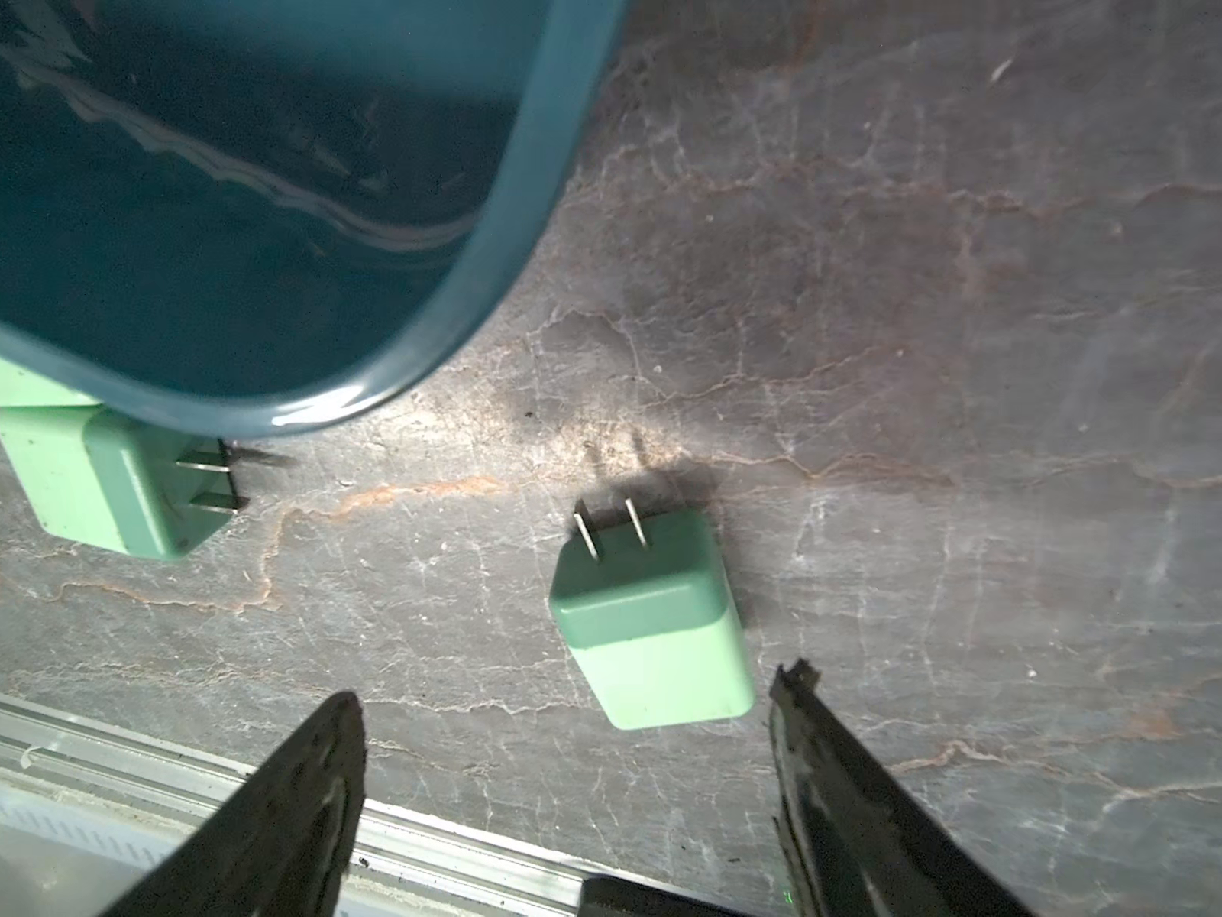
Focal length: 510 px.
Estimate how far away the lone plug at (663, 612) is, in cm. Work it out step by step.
True size ≈ 4.2 cm
Opposite edges: (561, 635), (733, 598)
Size in the image = √((733 - 561)² + (635 - 598)²) = 176 px
Depth = focal length · true size / size in the image = 510 · 4.2 / 176 = 12.2 cm
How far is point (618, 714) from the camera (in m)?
0.137
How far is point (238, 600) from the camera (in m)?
0.188
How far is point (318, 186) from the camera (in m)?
0.118
